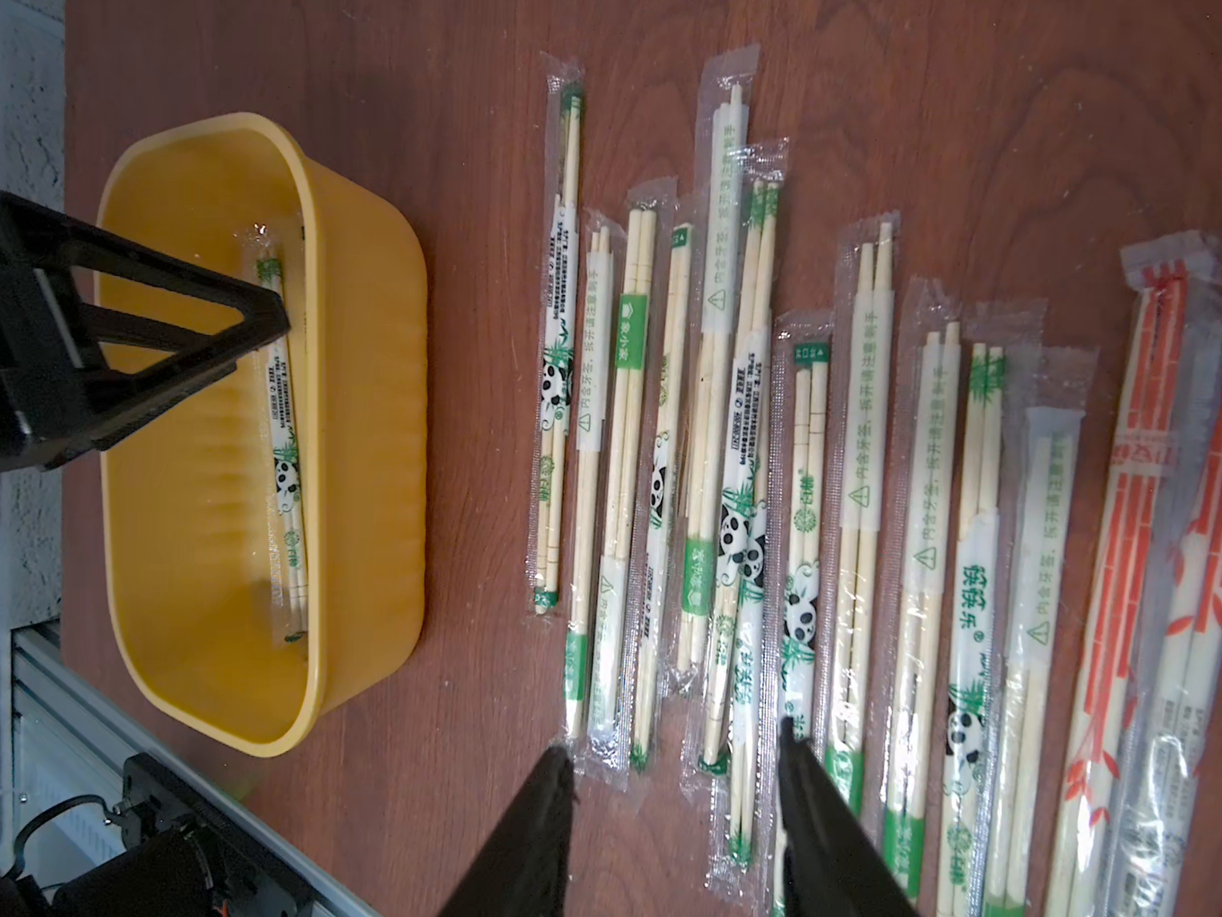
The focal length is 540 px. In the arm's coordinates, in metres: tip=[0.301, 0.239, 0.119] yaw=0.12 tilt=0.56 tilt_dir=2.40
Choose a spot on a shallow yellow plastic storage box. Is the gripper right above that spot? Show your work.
Shallow yellow plastic storage box: at (223, 175)
Spot straight below the gripper: (800, 617)
Gap right in the image ~ -0.265 m
Gap up in the image ~ 0.172 m
Image right, in the arm's axes = (cos(yaw), sin(yaw)) = (cos(0.12), sin(0.12)) = (0.993, 0.120)
Image up, in the arm's axes = (-sin(yaw), cos(yaw)) = (-0.120, 0.993)
Move = gap right * image right + gap up * image up = -0.265 * (0.993, 0.120) + 0.172 * (-0.120, 0.993) = (-0.284, 0.139) m
New position = tip + move = (0.301, 0.239) + (-0.284, 0.139) = (0.017, 0.378) m
Distance to move = sqrt((-0.284)**2 + 0.139**2) = 0.316 m
Lined up (within 0.02 m)? 0.316 >= 0.02, so no
